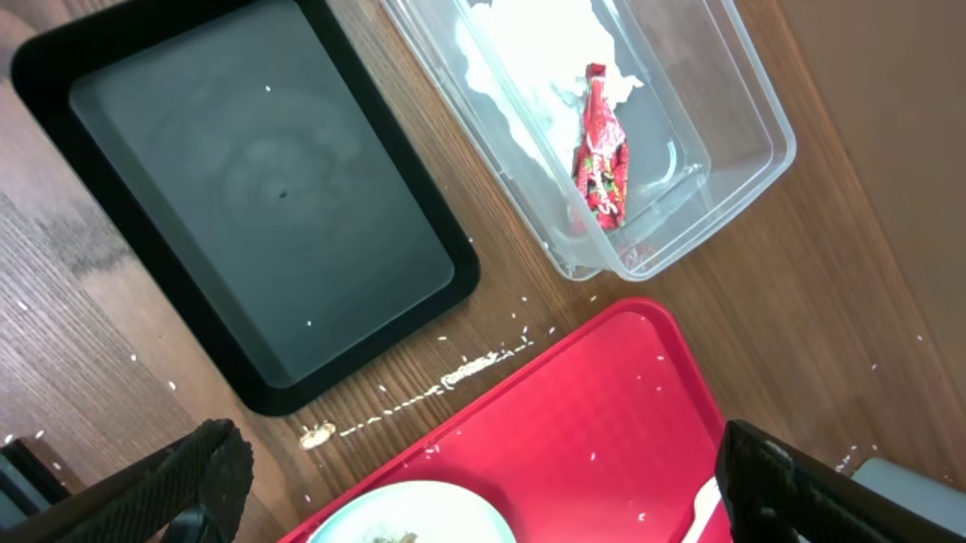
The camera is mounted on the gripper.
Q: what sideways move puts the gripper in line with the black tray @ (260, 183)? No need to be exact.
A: 0.16 m left.
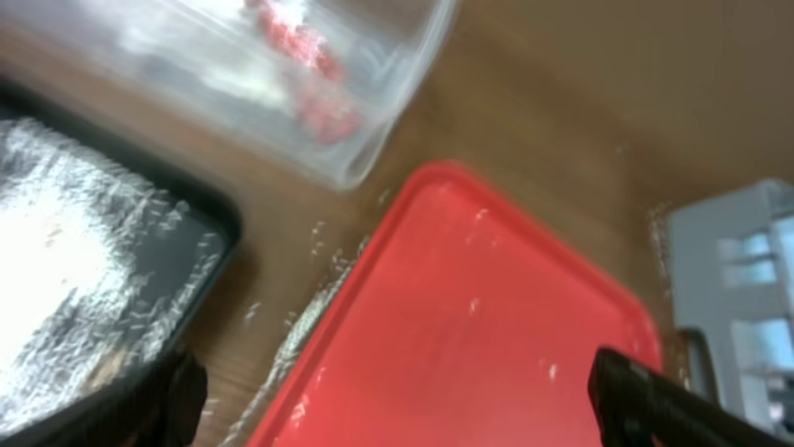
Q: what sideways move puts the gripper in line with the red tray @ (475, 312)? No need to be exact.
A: 0.06 m right.
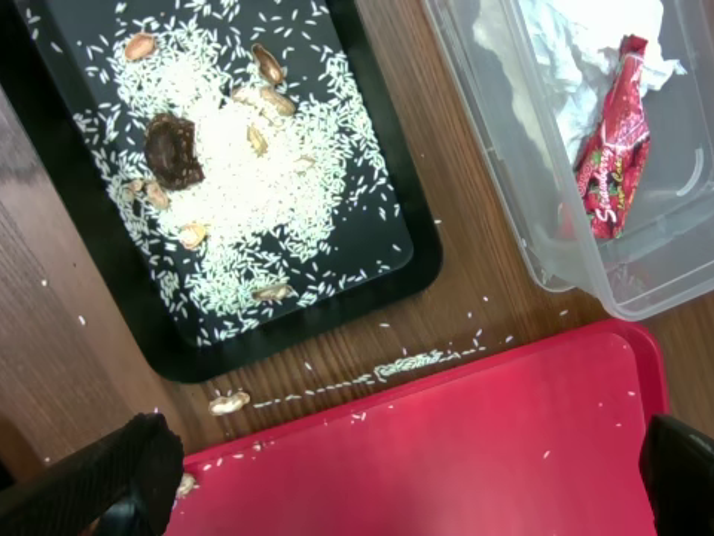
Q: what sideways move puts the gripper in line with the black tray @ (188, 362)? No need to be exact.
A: 0.14 m left.
